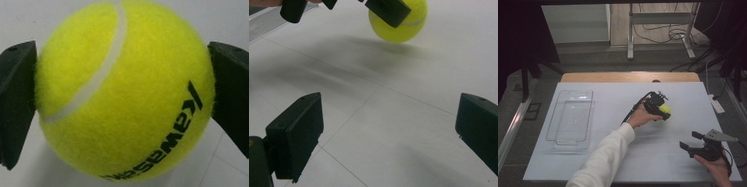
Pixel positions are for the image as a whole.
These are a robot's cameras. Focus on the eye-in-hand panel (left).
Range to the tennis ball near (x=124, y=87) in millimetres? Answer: About 79 millimetres.
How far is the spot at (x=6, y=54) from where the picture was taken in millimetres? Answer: About 93 millimetres.
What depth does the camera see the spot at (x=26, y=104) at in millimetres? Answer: About 93 millimetres.
